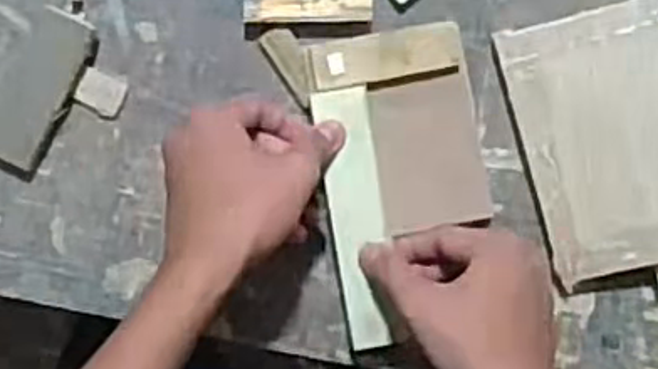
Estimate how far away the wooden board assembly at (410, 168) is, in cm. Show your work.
Edges: (338, 44), (391, 345)
Actual span ≈ 18.7 cm
Span in the image = √((391 − 338)² + (345 − 44)²) = 306 px
Focal length ≈ 1030 px
Distance from the camera = focal length × actual span / span in the image = 1030 × 18.7 / 306 = 62.9 cm
